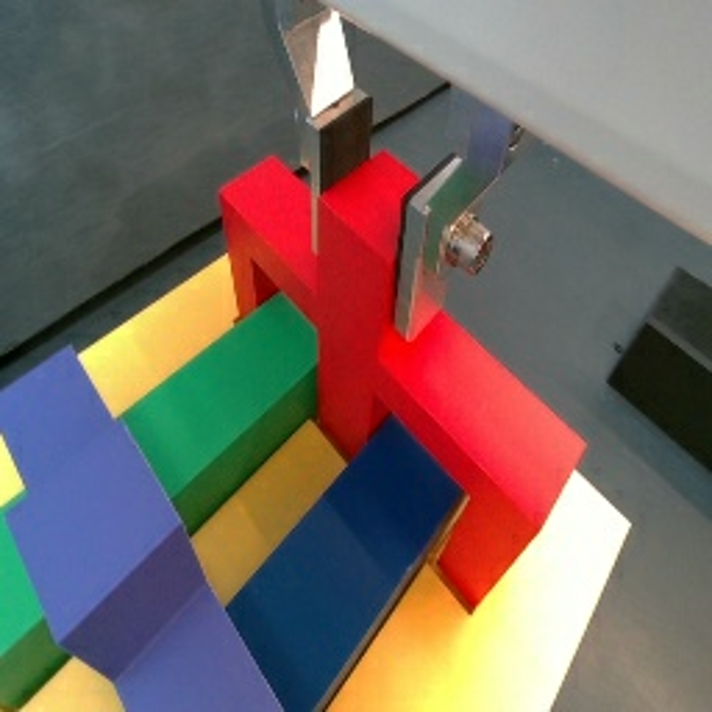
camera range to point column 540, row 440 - 5.4 inches
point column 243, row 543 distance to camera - 7.0 inches
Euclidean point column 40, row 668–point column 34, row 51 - 10.9 inches
